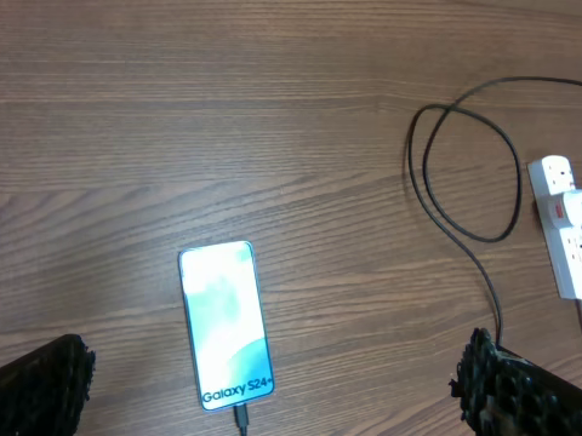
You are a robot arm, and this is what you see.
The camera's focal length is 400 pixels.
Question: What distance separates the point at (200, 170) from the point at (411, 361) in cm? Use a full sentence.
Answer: The Euclidean distance from the point at (200, 170) to the point at (411, 361) measures 34 centimeters.

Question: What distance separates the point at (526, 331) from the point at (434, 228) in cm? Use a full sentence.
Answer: The Euclidean distance from the point at (526, 331) to the point at (434, 228) measures 20 centimeters.

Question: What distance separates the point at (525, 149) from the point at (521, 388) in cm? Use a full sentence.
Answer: The Euclidean distance from the point at (525, 149) to the point at (521, 388) measures 63 centimeters.

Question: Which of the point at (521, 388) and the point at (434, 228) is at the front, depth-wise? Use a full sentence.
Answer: The point at (521, 388) and the point at (434, 228) differ in depth, and the closer of them is the point at (521, 388).

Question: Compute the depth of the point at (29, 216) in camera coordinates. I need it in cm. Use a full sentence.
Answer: The estimated depth of the point at (29, 216) from the camera is 36 centimeters.

